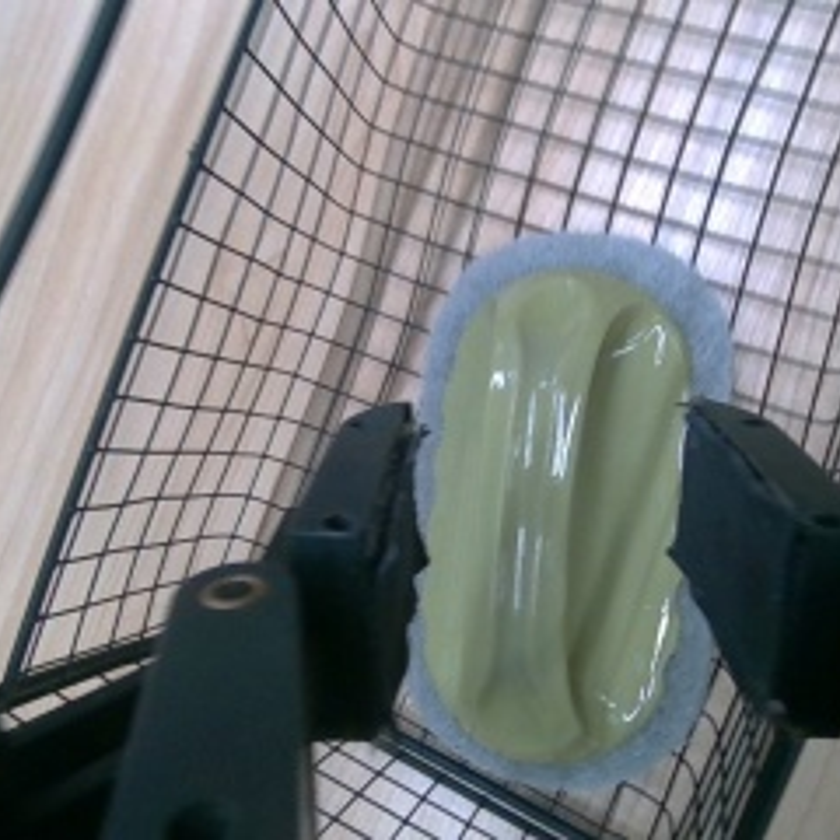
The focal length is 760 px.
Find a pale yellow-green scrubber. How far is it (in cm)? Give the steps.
Pixel: (561, 649)
Edges: (550, 786), (586, 234)
Size in the image = sqrt((586 - 550)**2 + (786 - 234)**2) = 553 px
Physical size ~ 13.1 cm
Depth = focal length * physical size / size in the image = 760 * 13.1 / 553 = 18.0 cm
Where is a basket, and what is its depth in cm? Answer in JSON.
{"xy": [803, 138], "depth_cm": 19.5}
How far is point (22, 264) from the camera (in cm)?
27.1
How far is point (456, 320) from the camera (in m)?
0.197
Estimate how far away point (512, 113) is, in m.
0.219
